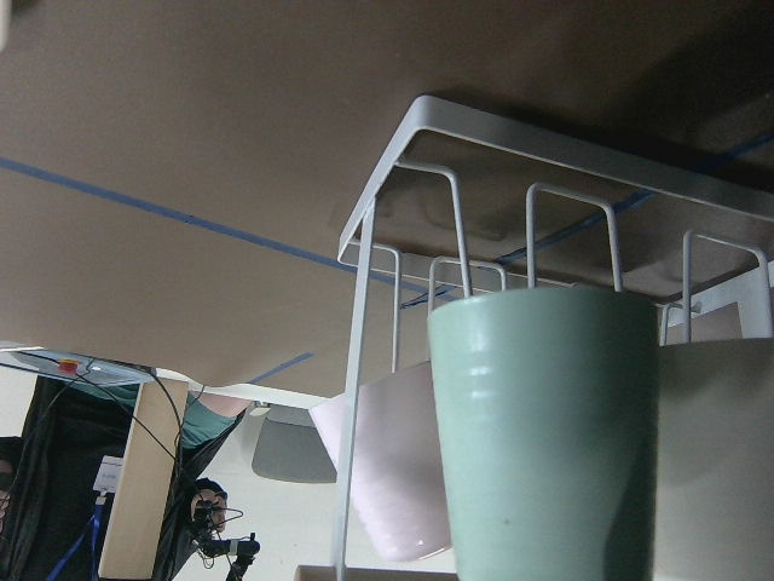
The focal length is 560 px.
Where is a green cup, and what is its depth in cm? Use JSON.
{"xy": [547, 372], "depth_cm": 15.5}
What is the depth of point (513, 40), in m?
0.18
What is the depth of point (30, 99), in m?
0.23
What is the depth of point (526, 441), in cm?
15.4
